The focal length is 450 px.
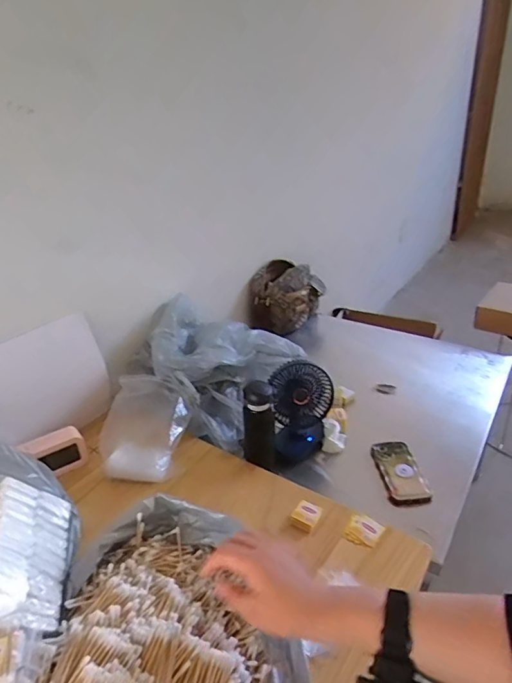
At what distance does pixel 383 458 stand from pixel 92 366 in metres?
0.70

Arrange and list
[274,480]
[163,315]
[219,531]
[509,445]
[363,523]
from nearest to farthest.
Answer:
[219,531] < [363,523] < [274,480] < [163,315] < [509,445]

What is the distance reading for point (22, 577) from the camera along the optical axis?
1.823 feet

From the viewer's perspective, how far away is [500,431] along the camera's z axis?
1830 mm

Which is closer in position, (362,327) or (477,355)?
(477,355)

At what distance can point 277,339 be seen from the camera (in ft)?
4.00

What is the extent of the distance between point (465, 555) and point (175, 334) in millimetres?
1328

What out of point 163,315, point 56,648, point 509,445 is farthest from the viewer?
point 509,445

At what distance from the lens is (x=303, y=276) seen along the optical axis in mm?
1607

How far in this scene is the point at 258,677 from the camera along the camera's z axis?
52.3 cm

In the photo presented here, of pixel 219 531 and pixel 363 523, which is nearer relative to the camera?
pixel 219 531

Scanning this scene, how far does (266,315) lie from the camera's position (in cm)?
157.3

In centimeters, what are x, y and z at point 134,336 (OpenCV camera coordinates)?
(-30.4, -1.4, 113.3)

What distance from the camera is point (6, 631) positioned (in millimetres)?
477

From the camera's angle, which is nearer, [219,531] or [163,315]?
[219,531]

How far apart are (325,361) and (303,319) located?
0.17 metres

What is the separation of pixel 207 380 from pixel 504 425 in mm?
1337

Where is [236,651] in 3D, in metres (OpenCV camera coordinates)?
(-0.023, 0.367, 0.535)

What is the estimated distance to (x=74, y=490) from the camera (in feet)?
3.08

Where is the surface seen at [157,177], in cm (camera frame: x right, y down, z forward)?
(-32.9, -55.0, 151.8)

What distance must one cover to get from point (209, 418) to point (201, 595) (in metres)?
0.47

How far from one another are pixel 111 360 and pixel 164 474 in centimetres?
33.4

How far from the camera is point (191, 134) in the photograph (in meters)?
1.25
